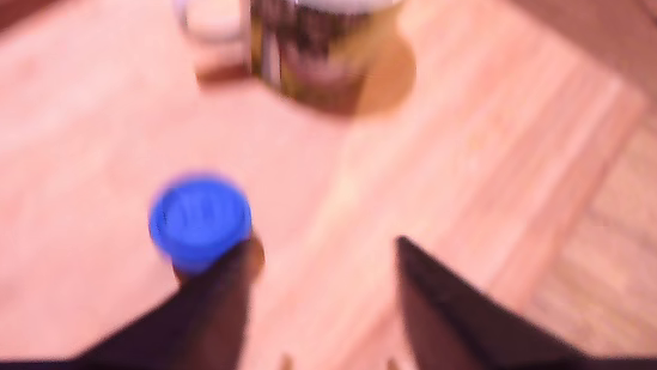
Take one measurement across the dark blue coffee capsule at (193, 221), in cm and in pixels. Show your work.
Real span ≈ 3.4 cm
Endpoints: (159, 247), (239, 189)
Span in the image = √((239 - 159)² + (247 - 189)²) = 99 px
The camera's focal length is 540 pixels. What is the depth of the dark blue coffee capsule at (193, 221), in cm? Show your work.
Distance = focal length · real span / span in the image = 540 · 3.4 / 99 = 18.5 cm
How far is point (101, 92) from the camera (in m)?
0.254
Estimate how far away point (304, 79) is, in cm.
25.5
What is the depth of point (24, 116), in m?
0.242
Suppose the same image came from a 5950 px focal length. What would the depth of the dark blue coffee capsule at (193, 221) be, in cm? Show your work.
Distance = focal length · real span / span in the image = 5950 · 3.4 / 99 = 204.3 cm
